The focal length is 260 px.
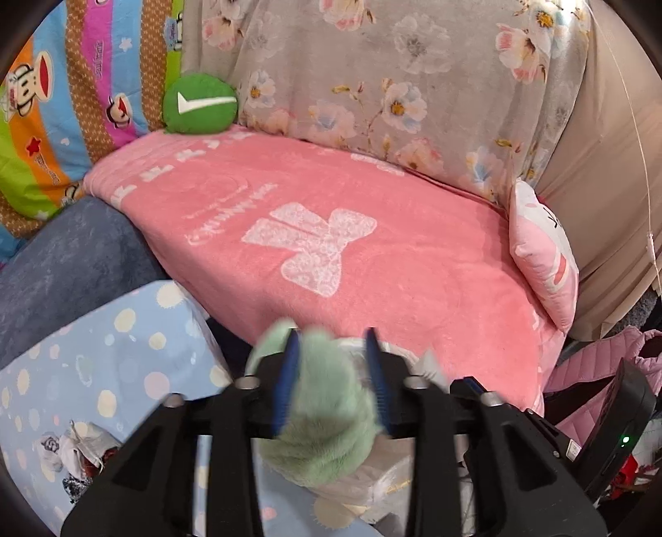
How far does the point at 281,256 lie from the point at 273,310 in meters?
0.10

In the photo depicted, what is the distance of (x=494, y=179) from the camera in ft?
2.37

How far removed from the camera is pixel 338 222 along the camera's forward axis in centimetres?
57.2

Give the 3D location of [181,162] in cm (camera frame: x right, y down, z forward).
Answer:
(-49.2, -34.6, 67.4)

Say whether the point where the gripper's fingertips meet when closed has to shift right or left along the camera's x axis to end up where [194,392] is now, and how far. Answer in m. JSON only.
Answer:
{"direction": "left", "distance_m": 0.201}

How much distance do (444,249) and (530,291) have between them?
321mm

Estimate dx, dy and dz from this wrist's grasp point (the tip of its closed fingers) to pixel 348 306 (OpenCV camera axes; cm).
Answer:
(2.8, 2.8, 28.6)

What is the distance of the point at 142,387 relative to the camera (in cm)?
27.7

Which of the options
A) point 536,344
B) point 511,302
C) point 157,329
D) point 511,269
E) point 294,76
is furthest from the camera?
point 294,76

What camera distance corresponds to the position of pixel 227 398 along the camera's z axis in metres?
0.07

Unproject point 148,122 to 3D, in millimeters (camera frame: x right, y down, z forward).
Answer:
(-784, -624, 740)

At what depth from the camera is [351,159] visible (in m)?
0.85

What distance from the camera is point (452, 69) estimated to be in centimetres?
53.2

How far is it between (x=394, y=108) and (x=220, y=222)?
25.83 inches

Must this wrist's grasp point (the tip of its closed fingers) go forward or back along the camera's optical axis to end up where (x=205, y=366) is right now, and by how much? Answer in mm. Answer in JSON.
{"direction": "forward", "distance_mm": 205}

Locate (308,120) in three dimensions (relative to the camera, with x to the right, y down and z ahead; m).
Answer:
(-0.089, -0.577, 0.871)

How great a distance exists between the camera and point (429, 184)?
0.82 meters

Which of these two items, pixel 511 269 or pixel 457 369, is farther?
pixel 511 269

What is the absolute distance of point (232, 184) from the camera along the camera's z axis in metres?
0.63

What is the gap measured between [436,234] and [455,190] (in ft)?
1.09

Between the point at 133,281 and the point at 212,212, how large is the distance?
15.39 inches

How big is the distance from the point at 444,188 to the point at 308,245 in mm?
603

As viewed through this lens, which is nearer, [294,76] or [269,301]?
[269,301]

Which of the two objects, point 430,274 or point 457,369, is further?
point 430,274

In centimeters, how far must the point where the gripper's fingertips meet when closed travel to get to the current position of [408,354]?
28.4

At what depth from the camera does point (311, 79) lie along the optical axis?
0.73 meters

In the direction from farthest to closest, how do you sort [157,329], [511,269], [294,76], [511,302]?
[294,76], [511,269], [511,302], [157,329]
